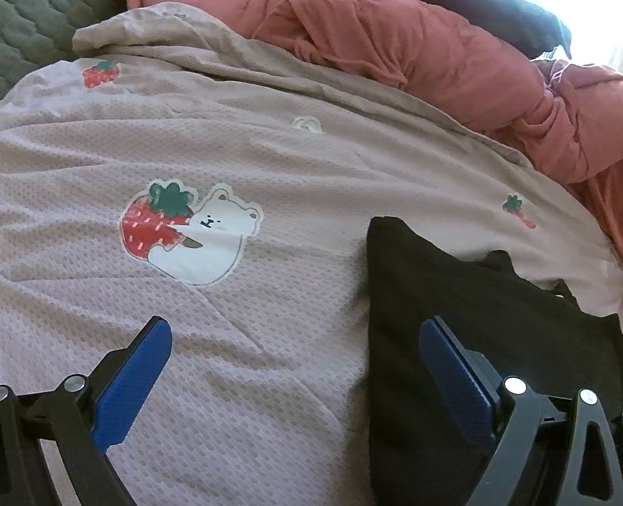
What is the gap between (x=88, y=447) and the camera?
0.041m

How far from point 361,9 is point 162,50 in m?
0.277

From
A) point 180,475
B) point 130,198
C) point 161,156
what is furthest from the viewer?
point 161,156

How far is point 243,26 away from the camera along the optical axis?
14.35 inches

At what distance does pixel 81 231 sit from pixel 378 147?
30.8cm

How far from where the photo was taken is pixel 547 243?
341 millimetres

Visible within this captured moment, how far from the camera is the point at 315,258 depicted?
0.689 ft

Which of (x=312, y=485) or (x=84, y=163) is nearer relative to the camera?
(x=312, y=485)

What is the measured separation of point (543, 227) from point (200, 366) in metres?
0.477

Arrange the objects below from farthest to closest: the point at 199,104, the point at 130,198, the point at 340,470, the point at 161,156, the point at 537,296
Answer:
the point at 199,104
the point at 537,296
the point at 161,156
the point at 130,198
the point at 340,470

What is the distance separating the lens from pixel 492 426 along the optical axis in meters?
0.059

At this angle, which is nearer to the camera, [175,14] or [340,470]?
[340,470]

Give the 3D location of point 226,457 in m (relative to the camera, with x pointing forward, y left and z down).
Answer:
(0.116, 0.038, 0.096)

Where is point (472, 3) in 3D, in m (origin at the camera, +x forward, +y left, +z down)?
(0.344, -0.291, -0.425)

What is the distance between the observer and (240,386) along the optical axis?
141 mm

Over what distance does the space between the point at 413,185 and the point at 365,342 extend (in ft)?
0.593

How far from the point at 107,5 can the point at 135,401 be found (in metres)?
0.619

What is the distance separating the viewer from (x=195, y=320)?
0.156 meters

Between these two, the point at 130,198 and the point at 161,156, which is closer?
the point at 130,198

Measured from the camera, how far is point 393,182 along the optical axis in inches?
11.15

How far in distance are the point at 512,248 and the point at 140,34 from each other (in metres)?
0.540

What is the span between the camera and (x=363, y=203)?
0.257m

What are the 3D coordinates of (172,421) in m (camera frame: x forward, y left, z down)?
(0.119, 0.064, 0.081)
